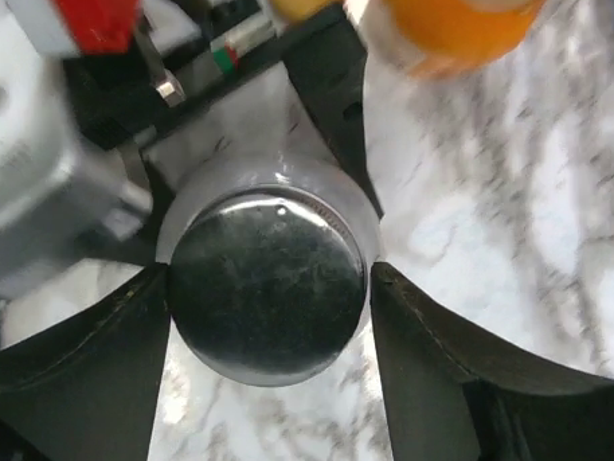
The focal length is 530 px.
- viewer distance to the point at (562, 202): 27.0 centimeters
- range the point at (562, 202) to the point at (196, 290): 20.7 centimeters
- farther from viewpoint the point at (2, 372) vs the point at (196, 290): the point at (196, 290)
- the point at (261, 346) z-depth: 14.2 centimeters
